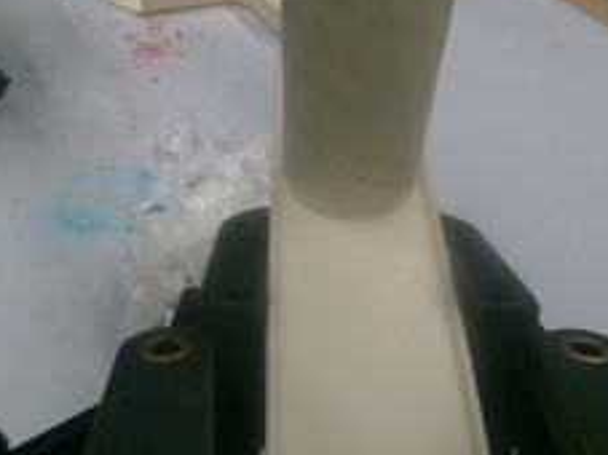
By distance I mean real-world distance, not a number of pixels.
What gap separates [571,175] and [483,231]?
0.075m

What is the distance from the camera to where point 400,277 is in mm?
90

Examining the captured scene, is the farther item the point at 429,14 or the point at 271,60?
the point at 271,60

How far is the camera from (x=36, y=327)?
8.16 inches

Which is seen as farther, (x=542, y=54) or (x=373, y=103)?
(x=542, y=54)

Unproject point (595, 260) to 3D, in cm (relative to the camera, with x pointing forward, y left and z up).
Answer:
(26.3, -13.2, -1.5)

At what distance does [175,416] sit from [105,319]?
164 mm

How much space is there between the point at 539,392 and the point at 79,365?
0.170 metres

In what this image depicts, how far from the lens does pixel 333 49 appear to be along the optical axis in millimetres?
80

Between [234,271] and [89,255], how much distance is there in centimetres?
16.5

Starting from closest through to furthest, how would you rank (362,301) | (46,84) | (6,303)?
(362,301) < (6,303) < (46,84)

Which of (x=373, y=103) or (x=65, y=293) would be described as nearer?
(x=373, y=103)

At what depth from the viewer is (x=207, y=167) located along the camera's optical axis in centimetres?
27.8

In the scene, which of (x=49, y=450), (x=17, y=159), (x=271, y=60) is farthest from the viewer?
(x=271, y=60)

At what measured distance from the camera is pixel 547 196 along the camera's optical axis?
292 mm

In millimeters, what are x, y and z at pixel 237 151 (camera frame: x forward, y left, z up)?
(289, 33, 38)

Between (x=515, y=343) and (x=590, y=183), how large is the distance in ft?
0.844

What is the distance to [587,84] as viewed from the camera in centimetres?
37.7

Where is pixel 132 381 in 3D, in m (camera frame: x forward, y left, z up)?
(0.066, 0.019, -0.018)

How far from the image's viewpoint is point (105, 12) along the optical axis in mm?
373

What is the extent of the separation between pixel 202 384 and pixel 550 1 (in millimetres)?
492

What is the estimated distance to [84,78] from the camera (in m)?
0.320

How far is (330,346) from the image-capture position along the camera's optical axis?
81 millimetres
